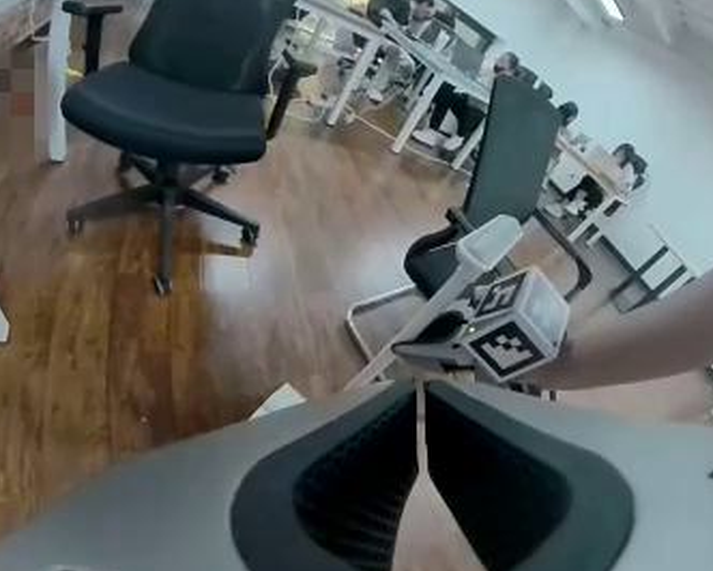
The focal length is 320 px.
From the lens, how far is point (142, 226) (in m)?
1.065

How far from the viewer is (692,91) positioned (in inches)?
83.65

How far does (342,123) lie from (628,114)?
12.427ft

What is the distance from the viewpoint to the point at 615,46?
2.757m

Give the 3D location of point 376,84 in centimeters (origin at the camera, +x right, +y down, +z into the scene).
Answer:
(15.4, -205.5, 292.5)

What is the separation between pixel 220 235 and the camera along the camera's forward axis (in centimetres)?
120.6

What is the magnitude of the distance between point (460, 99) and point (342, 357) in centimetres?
269.7

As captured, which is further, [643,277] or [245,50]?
[643,277]

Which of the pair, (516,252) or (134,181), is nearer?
(134,181)

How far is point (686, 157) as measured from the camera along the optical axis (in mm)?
2412

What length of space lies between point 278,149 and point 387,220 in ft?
2.382

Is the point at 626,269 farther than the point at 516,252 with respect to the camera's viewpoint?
Yes

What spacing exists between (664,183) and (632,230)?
728mm

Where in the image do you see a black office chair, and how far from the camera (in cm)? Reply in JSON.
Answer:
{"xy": [207, 35], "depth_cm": 84.0}

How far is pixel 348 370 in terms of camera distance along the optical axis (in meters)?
1.119

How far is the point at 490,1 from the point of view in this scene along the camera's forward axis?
9.972ft

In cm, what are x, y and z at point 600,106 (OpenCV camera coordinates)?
(329.8, -233.8, 316.2)

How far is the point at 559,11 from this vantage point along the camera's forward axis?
10.675 ft
